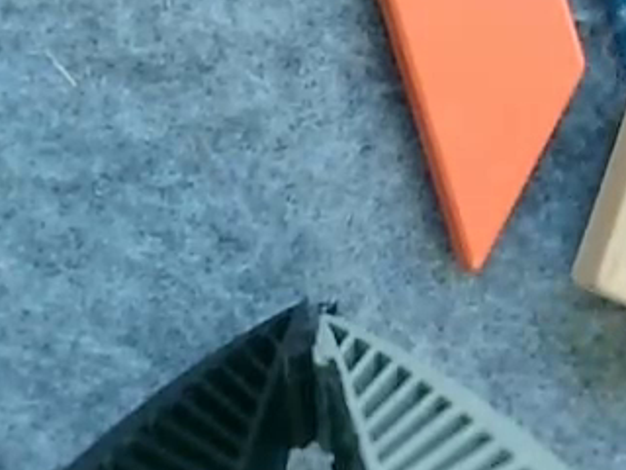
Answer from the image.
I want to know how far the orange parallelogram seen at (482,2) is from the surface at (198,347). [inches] 2.5 in.
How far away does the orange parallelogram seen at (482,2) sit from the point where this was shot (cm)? 12.4 cm.
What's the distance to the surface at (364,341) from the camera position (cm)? 11.6 cm.
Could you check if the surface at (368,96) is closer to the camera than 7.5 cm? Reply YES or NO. NO.
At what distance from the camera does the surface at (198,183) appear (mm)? 131 mm.
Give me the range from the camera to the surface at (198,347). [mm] 131 mm.
